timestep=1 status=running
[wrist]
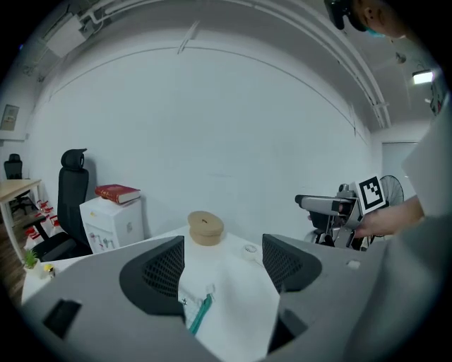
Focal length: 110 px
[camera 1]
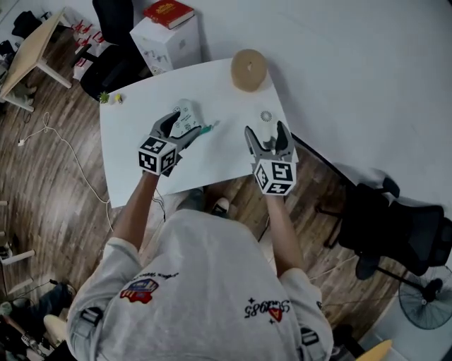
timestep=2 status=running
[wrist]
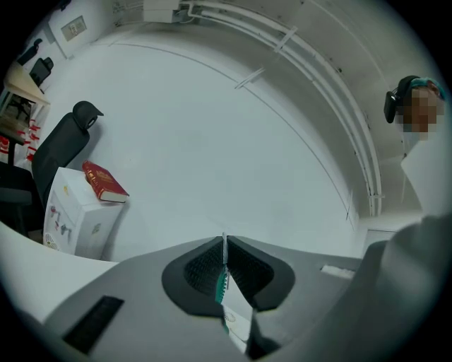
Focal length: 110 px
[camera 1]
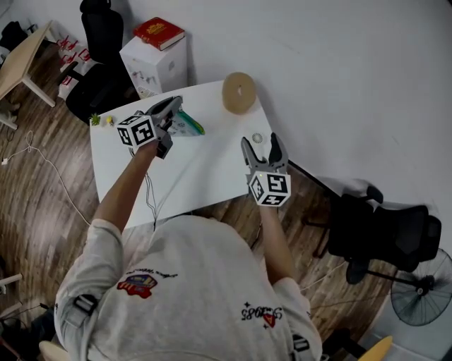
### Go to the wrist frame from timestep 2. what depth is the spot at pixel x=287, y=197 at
0.802 m

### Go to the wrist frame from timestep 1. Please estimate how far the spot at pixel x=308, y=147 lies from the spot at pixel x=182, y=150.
1.057 m

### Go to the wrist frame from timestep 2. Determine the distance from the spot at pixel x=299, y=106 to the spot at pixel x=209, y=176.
1.573 m

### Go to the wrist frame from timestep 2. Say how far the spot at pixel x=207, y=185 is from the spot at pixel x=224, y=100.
0.703 m

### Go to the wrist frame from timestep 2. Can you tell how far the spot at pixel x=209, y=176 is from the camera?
0.651 m

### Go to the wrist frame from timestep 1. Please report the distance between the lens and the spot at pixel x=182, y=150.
0.656 m

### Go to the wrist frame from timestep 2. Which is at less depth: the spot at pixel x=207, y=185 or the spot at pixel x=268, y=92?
the spot at pixel x=207, y=185

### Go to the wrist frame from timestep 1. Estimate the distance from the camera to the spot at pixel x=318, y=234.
0.929 m

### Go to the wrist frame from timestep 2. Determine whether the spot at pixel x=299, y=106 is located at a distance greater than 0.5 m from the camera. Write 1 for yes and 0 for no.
1

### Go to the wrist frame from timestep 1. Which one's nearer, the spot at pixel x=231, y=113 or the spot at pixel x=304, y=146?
the spot at pixel x=231, y=113

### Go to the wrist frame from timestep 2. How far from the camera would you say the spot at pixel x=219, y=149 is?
0.689 m

